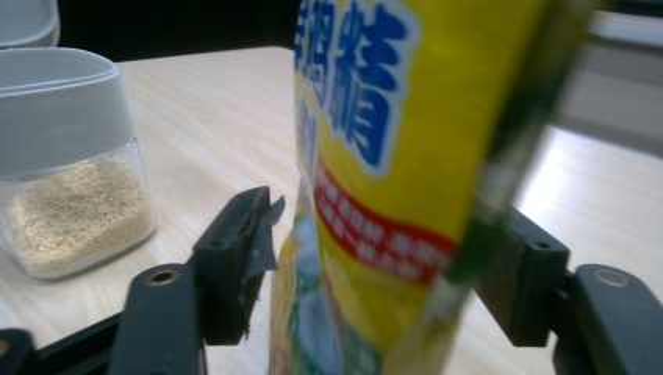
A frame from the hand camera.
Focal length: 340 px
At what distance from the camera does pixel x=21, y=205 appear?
16.8 centimetres
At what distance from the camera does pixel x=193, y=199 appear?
25.8 centimetres
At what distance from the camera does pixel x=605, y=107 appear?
109.3 centimetres
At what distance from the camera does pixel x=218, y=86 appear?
47.9 centimetres
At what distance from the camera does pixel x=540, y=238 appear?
7.3 centimetres
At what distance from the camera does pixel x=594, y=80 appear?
106.3 centimetres
